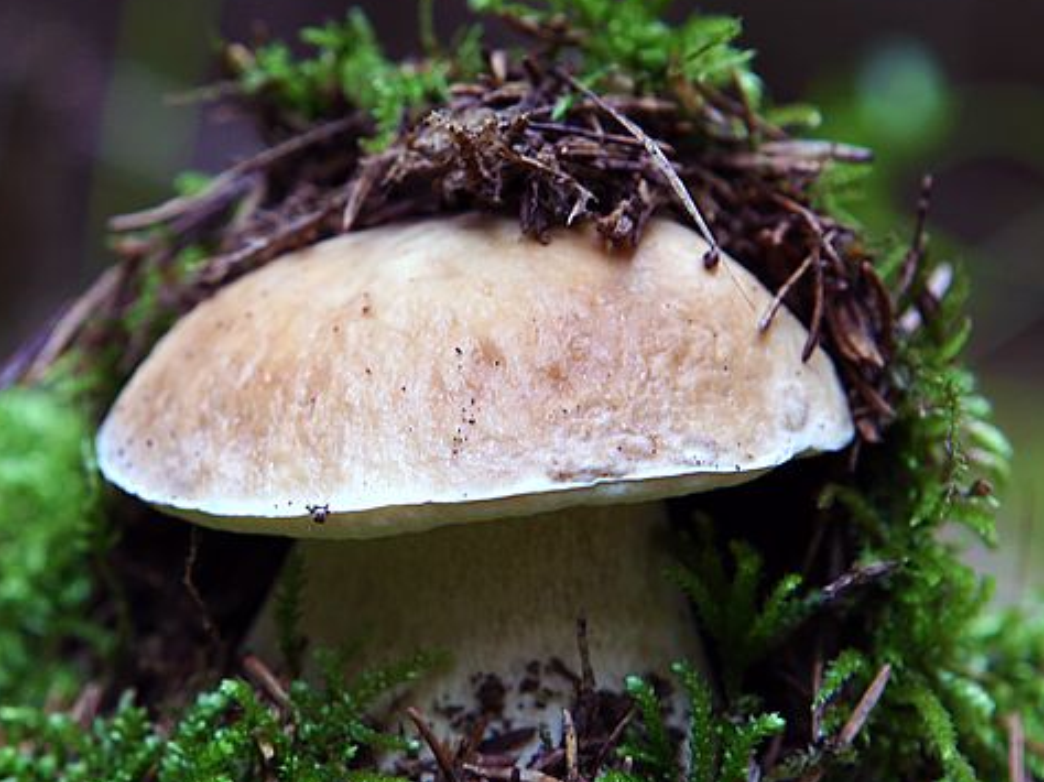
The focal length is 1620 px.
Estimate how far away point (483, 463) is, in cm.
15.1
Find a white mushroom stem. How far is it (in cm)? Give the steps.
Pixel: (501, 609)
Edge pixels: (258, 617), (686, 604)
Span in pixels = √((686 − 258)² + (617 − 604)²) = 428 px
Physical span ≈ 4.8 cm
Distance = focal length × physical span ÷ span in pixels = 1620 × 4.8 ÷ 428 = 18.2 cm
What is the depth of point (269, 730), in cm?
17.3
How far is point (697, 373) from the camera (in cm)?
15.8
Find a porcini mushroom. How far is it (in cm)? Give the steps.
Pixel: (474, 435)
Edge pixels: (98, 448), (851, 428)
Span in pixels = √((851 − 98)² + (448 − 428)²) = 753 px
Physical span ≈ 7.5 cm
Distance = focal length × physical span ÷ span in pixels = 1620 × 7.5 ÷ 753 = 16.1 cm
